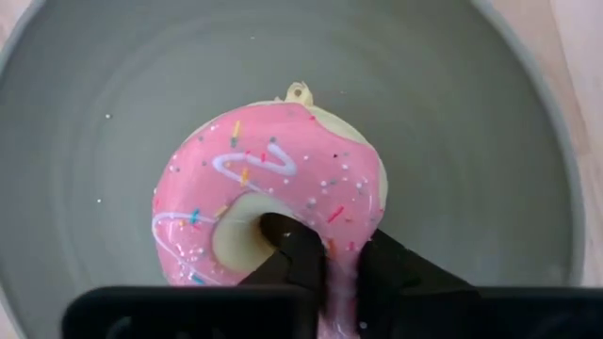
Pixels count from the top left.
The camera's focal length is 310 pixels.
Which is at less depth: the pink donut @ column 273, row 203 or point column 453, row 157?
The pink donut @ column 273, row 203
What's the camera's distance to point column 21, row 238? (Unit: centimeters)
Approx. 12.8 centimeters
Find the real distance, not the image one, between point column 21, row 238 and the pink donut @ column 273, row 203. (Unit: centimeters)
Approx. 12.0 centimeters
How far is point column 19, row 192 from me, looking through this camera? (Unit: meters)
Approx. 0.130 meters
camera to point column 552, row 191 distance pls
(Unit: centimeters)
Approx. 10.3 centimeters
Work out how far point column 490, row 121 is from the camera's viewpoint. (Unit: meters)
Approx. 0.103 meters
